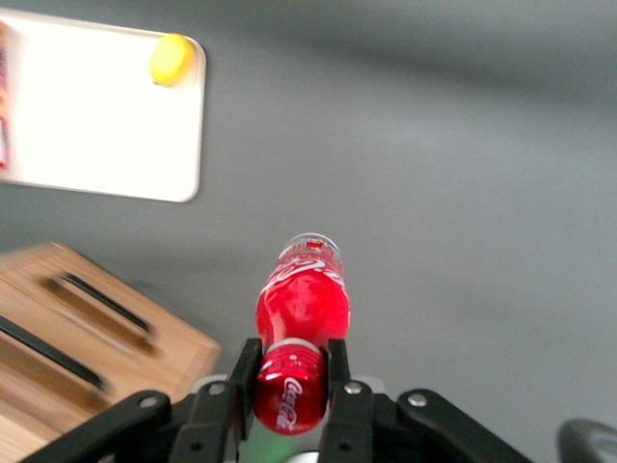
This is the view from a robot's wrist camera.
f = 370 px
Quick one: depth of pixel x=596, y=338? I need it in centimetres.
68.2 centimetres
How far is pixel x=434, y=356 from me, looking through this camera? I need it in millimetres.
687 millimetres
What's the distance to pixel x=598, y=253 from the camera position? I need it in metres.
0.652 metres
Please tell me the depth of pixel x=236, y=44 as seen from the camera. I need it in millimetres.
590 millimetres
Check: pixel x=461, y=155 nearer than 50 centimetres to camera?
no
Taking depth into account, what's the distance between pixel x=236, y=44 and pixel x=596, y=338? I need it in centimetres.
82.0 centimetres
